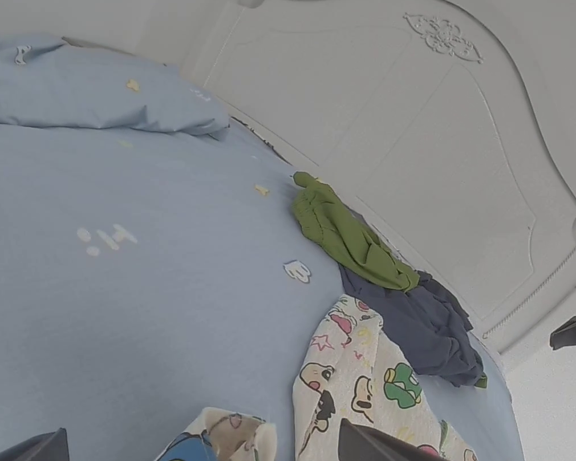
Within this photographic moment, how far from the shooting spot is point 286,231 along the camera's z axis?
0.449 metres

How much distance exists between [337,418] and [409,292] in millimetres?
341

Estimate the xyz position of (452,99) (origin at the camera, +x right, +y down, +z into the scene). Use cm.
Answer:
(44.1, -34.7, 75.1)

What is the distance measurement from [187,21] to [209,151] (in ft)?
3.308

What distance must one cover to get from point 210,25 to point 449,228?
1.052 meters

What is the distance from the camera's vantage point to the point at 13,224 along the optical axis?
0.501 feet

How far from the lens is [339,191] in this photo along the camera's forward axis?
35.69 inches

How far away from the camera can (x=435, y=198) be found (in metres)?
0.799

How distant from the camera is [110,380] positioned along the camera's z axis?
0.400 ft

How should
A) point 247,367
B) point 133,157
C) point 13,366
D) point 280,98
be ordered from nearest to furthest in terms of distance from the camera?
point 13,366, point 247,367, point 133,157, point 280,98

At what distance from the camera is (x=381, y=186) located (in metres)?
0.853

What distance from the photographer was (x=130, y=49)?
1.254m

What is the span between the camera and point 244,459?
0.101m

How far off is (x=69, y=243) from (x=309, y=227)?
0.361m

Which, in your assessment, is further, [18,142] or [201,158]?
[201,158]

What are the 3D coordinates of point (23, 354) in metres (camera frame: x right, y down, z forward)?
(-0.128, 0.058, 0.099)

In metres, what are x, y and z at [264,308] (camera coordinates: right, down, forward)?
(-0.020, 0.070, 0.263)

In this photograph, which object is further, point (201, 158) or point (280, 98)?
point (280, 98)

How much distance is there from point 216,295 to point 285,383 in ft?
0.294

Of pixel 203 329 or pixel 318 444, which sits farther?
pixel 203 329

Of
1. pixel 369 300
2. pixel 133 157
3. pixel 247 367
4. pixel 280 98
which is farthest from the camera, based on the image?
pixel 280 98

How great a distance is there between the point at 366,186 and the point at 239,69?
58.6cm

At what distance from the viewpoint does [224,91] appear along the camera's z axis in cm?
103.1
